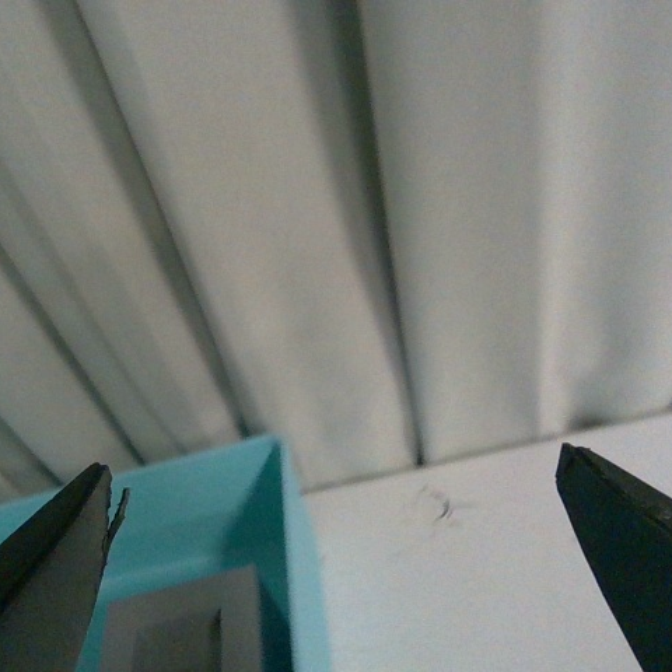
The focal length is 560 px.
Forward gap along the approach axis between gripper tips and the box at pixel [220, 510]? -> In the pointing direction, the distance still to close between the jaws and the box at pixel [220, 510] is 8.0 inches.
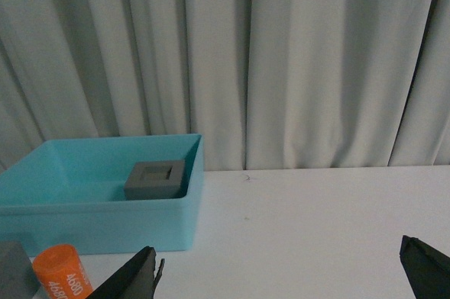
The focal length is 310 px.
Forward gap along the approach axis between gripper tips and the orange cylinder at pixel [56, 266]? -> In the pointing direction, the distance still to close between the jaws and the orange cylinder at pixel [56, 266] is 6.9 inches.
